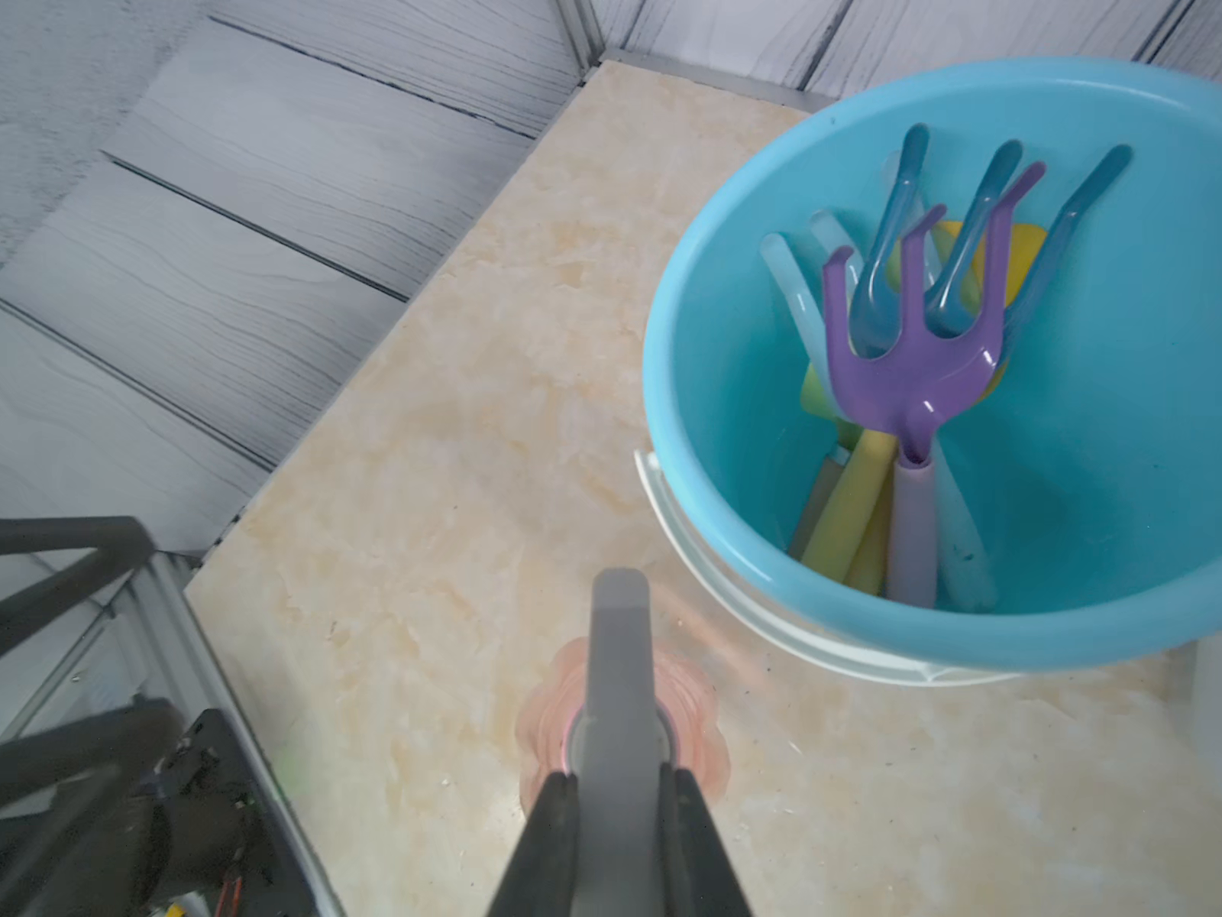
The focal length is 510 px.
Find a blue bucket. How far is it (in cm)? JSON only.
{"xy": [1155, 463], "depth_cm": 20.1}
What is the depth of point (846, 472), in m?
0.272
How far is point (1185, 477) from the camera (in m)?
0.183
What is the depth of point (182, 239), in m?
0.462
